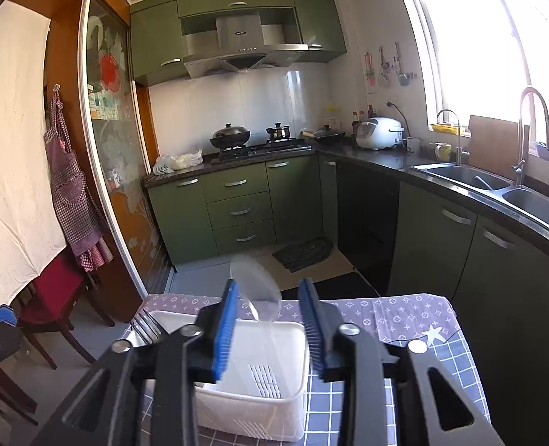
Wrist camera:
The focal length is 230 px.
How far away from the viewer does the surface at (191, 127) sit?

Approximately 187 cm

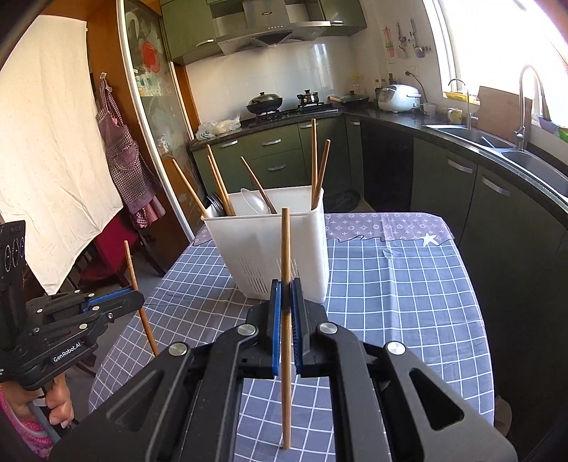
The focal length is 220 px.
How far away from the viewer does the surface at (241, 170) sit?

Approximately 174 cm

